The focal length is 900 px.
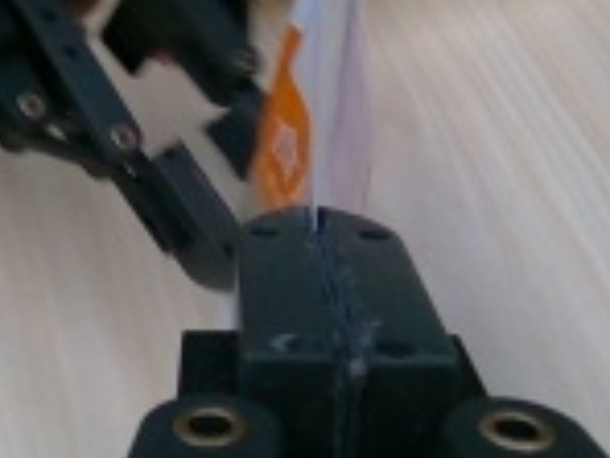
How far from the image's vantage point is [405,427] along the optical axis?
77 millimetres

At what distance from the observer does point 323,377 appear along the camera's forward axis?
7.7 cm

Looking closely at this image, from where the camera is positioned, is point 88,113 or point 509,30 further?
point 509,30

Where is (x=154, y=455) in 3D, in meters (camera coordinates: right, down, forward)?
(-0.011, 0.017, 0.066)

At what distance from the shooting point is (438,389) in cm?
7.6

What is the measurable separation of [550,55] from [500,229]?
0.087 meters

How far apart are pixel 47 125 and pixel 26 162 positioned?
13.8 centimetres

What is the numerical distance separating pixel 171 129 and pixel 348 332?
10.85 inches

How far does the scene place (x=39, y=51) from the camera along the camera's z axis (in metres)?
0.210

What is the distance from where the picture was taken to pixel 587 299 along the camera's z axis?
311mm

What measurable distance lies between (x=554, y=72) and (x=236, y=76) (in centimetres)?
17.6

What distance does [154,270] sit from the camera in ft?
1.030

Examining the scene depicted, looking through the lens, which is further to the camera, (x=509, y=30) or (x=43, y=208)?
(x=509, y=30)

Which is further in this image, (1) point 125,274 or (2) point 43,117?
(1) point 125,274

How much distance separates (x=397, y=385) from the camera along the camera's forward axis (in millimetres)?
76

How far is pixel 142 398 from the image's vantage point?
0.288 m

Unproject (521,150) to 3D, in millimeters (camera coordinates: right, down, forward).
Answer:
(80, -29, 344)
